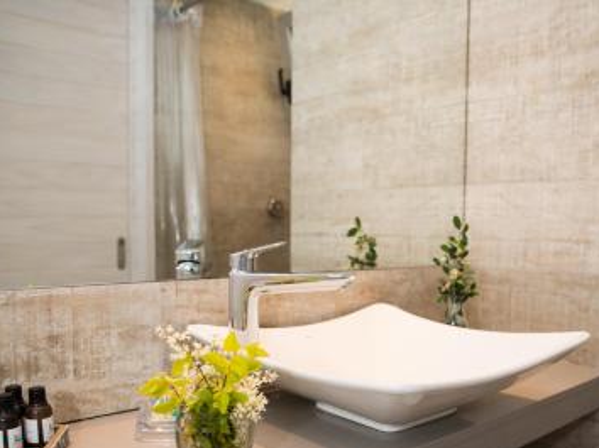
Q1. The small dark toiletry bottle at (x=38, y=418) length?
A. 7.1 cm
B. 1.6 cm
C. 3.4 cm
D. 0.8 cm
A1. A. 7.1 cm

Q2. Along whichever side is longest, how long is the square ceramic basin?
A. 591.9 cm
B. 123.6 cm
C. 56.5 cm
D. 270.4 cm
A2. C. 56.5 cm

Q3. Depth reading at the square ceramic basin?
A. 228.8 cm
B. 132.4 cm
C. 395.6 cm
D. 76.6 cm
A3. B. 132.4 cm

